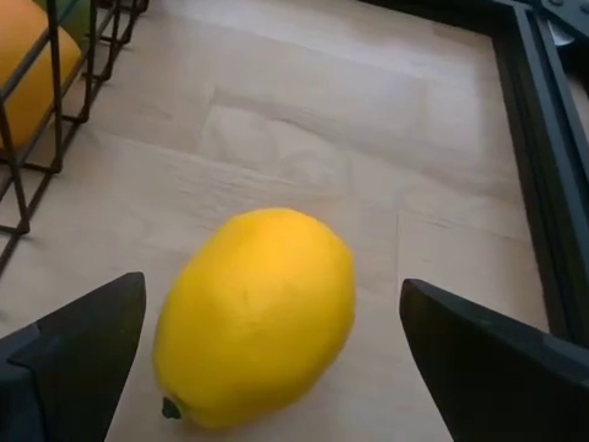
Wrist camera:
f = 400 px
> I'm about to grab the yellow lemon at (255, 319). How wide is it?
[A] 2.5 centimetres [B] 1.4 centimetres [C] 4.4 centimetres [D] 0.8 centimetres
C
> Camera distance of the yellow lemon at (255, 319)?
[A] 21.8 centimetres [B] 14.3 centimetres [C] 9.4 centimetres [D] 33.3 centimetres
C
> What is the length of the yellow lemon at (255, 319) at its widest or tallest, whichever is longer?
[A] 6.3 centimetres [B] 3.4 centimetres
A
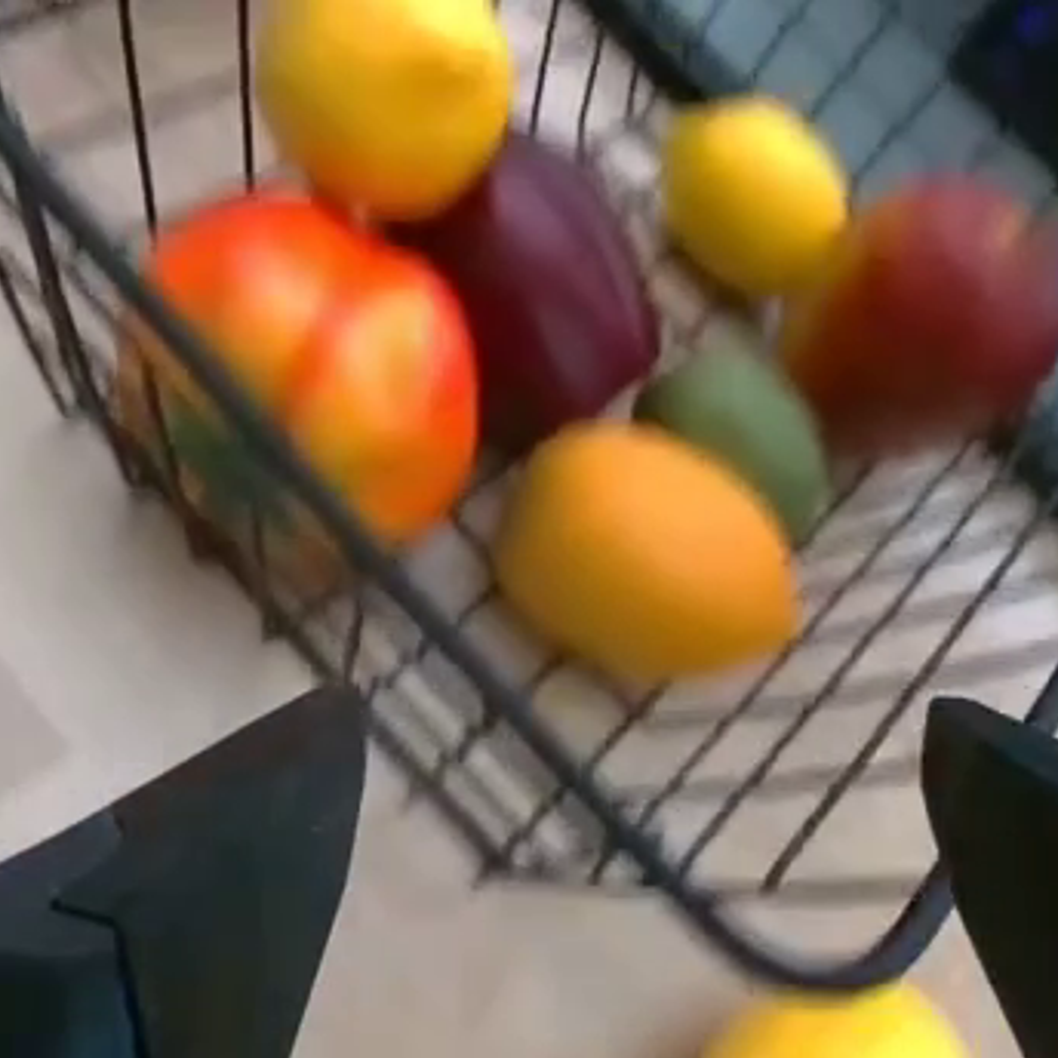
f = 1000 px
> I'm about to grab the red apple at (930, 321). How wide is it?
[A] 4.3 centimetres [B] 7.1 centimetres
B
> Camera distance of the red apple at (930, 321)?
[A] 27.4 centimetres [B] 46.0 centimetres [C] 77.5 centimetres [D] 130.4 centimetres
A
